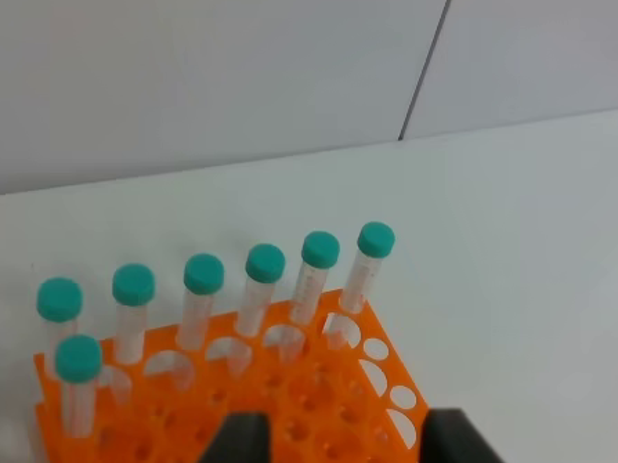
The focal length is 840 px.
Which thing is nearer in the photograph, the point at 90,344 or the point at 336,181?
the point at 90,344

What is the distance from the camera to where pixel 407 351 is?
604mm

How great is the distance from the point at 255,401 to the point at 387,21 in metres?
0.329

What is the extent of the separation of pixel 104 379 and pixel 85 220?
0.621 ft

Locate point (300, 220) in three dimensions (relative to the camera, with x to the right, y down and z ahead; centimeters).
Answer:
(-0.7, -0.9, 67.7)

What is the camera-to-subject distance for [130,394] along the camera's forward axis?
0.469m

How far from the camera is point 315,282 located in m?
0.497

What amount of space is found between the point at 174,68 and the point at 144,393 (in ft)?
0.818

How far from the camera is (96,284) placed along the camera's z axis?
0.581 meters

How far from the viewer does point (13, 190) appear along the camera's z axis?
63.6 cm

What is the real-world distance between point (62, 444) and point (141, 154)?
0.289m

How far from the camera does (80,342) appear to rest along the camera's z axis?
396 millimetres

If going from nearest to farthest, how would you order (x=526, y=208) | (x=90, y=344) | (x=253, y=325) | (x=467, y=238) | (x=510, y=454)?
(x=90, y=344) → (x=253, y=325) → (x=510, y=454) → (x=467, y=238) → (x=526, y=208)

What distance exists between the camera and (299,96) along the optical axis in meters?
0.690

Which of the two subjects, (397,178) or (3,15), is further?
(397,178)

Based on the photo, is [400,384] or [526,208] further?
[526,208]

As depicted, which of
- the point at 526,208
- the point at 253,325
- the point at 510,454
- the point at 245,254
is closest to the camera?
the point at 253,325

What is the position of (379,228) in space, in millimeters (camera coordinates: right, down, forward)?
(43, -2, 505)

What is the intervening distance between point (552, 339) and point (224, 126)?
0.308 m

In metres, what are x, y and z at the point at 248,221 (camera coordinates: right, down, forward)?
(-0.048, -0.008, 0.661)

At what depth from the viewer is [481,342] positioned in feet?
2.059

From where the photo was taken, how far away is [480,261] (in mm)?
693

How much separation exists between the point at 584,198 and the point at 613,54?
157 millimetres
